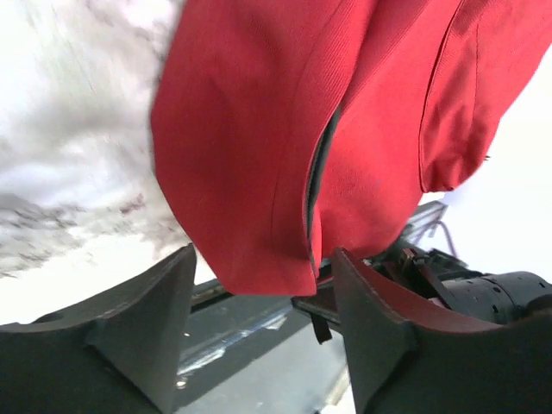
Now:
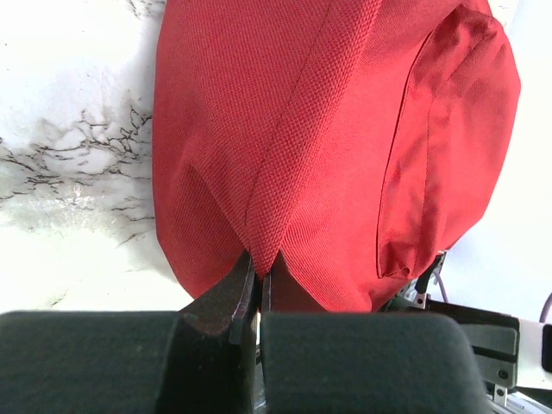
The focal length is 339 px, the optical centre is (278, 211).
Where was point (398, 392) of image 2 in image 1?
on the gripper
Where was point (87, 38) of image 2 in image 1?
out of view
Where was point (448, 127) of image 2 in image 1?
[520, 25]
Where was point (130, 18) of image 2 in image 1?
out of view
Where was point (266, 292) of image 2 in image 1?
on the gripper
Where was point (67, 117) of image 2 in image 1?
out of view
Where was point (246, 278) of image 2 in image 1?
on the gripper
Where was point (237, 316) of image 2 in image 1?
on the gripper
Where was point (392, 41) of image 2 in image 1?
out of view
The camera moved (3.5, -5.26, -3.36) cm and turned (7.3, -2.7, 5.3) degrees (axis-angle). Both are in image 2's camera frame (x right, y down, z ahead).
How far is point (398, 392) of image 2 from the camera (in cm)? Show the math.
Same point in image 1: it moves with the camera, so can't triangulate
Estimated depth ≈ 2.9 cm
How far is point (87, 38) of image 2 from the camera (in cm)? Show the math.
Same point in image 1: out of view, so can't triangulate
Estimated depth ≈ 15.9 cm
